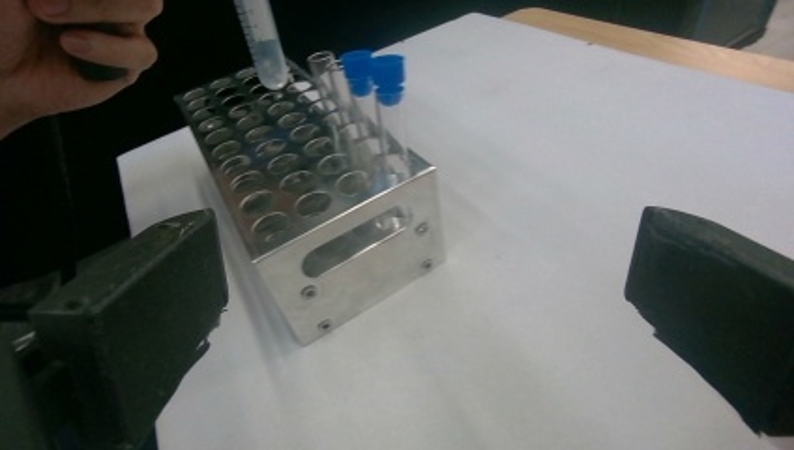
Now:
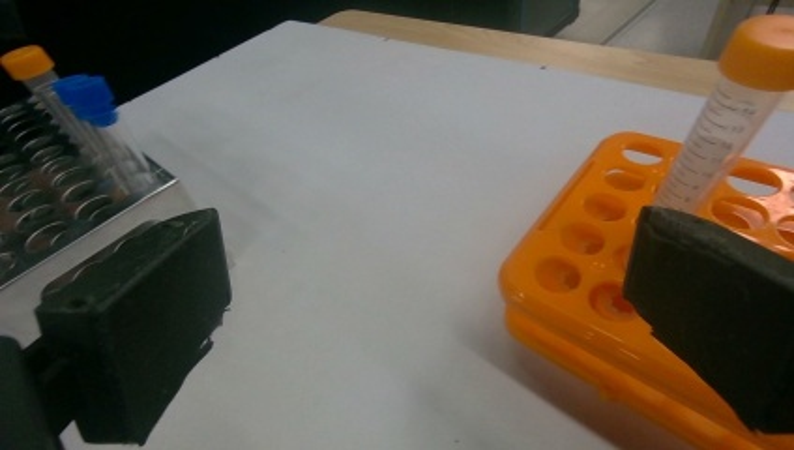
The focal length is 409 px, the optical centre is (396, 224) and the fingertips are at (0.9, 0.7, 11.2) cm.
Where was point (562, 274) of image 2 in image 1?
out of view
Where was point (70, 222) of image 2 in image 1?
[334, 194]
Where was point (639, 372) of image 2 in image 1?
out of view
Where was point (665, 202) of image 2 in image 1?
out of view
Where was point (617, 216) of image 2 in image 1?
out of view
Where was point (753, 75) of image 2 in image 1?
out of view
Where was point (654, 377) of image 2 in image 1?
out of view
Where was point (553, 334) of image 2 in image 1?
out of view
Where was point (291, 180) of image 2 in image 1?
[499, 183]
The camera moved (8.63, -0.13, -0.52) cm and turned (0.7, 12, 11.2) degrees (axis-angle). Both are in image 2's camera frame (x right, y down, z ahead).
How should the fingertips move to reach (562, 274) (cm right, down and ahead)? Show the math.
In image 1: out of view, so can't triangulate
Estimated depth ~ 16.6 cm
Right of the camera = (x - centre x) * depth / focal length = (562 - 396) * 16.6 / 409 = 6.7 cm
Down from the camera = (y - centre y) * depth / focal length = (274 - 224) * 16.6 / 409 = 2.0 cm
Offset = (right, down, depth) - fingertips = (6.7, 2.0, 16.6) - (0.9, 0.7, 11.2) = (5.8, 1.3, 5.4) cm
Between the fingers? no
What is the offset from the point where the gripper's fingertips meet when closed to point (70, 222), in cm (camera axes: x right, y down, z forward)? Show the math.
In image 1: (334, 194)
Lens distortion: small
Corrected for the turn = (334, 194) rotated by (-0.7, -12, -11.2) degrees = (238, 219)
Disparity in x = 238 - 70 = 168 px
Pixels from centre = 238 - 396 = -158 px
Depth = (focal length * move right - pixels from centre * move ahead) / disparity = (409 * 8.63 - (-158) * (-0.52)) / 168 = (3529.67 - 82.16) / 168 = 3447.51 / 168 = 20.5 cm
Right of the camera ~ -16.6 cm
Down from the camera ~ -0.1 cm
Offset = (right, down, depth) - fingertips = (-16.6, -0.1, 20.5) - (0.9, 0.7, 11.2) = (-17.5, -0.8, 9.3) cm
Between the fingers? no
